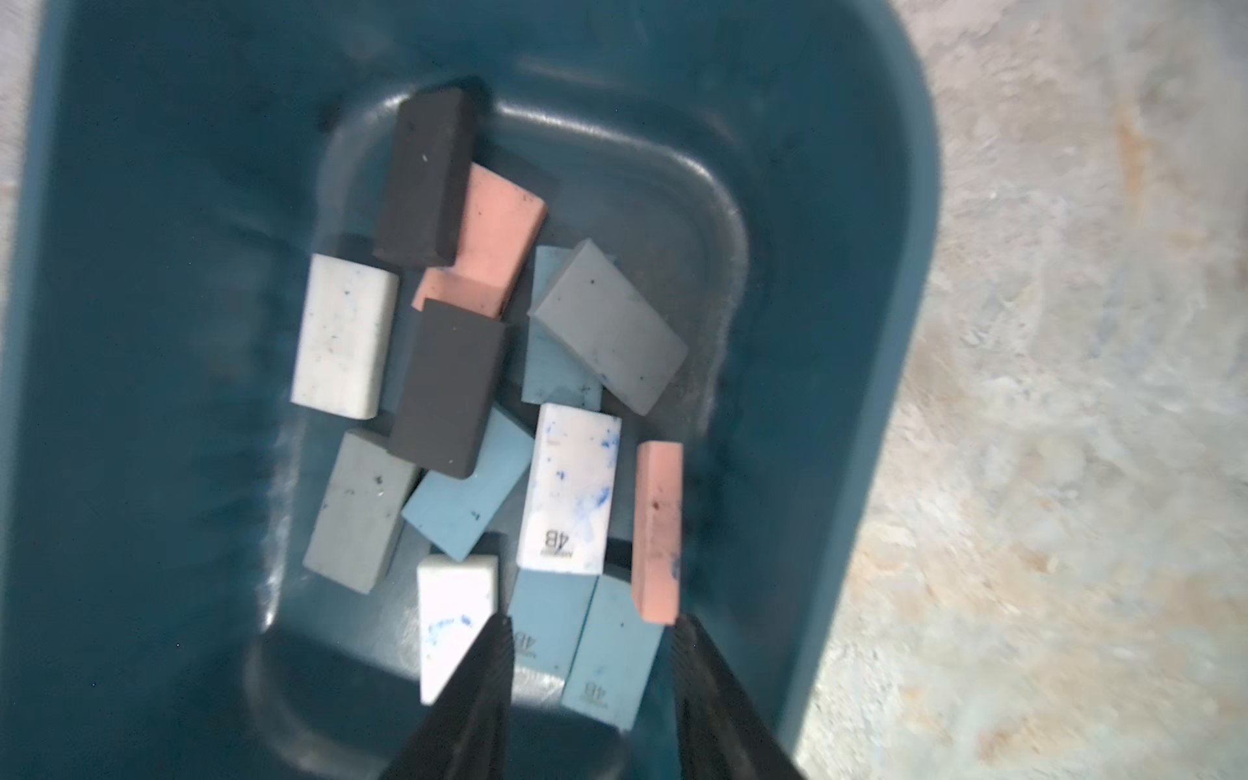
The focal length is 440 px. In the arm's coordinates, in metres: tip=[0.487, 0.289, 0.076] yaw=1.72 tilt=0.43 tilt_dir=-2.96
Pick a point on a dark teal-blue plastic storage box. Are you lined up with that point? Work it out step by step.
Dark teal-blue plastic storage box: at (169, 169)
Going straight down, the gripper lands at: (599, 573)
Error right in the image ≈ -0.098 m
Error up in the image ≈ 0.096 m
Image right, in the arm's axes = (cos(yaw), sin(yaw)) = (cos(1.72), sin(1.72)) = (-0.149, 0.989)
Image up, in the arm's axes = (-sin(yaw), cos(yaw)) = (-0.989, -0.149)
Move = error right × image right + error up × image up = -0.098 × (-0.149, 0.989) + 0.096 × (-0.989, -0.149) = (-0.080, -0.111) m
Target = tip + move = (0.487, 0.289) + (-0.080, -0.111) = (0.407, 0.178) m
Distance to move = √((-0.080)² + (-0.111)²) = 0.137 m
Lined up (within 0.02 m)? 0.137 ≥ 0.02, so no
